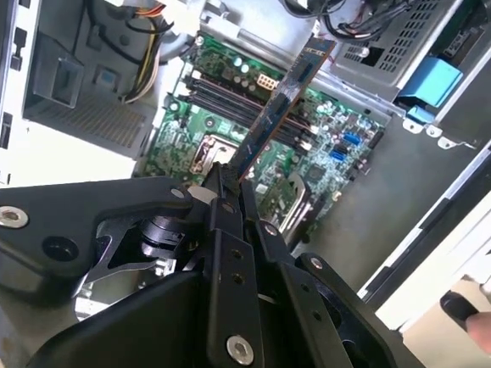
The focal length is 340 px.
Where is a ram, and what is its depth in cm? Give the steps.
Pixel: (275, 113)
Edge pixels: (235, 168), (323, 39)
Apparent size = sqrt((323 - 235)**2 + (168 - 39)**2) = 156 px
Real size ~ 6.8 cm
Distance from the camera = focal length * real size / apparent size = 340 * 6.8 / 156 = 14.8 cm
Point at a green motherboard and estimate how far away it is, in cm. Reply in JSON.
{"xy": [203, 142], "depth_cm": 39.0}
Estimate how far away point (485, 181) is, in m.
0.256
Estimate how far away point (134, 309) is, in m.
0.069
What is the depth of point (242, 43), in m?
0.353
